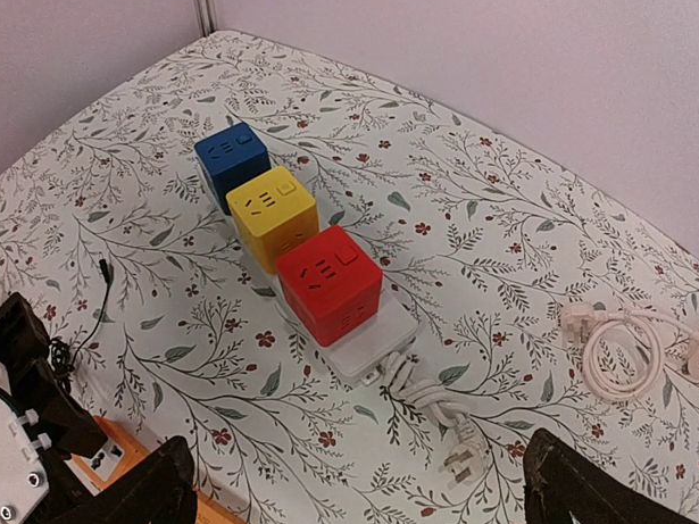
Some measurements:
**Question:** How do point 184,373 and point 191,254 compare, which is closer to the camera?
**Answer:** Point 184,373.

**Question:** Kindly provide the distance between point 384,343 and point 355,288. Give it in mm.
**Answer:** 67 millimeters.

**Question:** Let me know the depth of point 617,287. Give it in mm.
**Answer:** 379 millimeters.

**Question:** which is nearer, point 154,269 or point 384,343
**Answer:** Point 384,343.

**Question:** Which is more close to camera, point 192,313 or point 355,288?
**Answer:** Point 355,288.

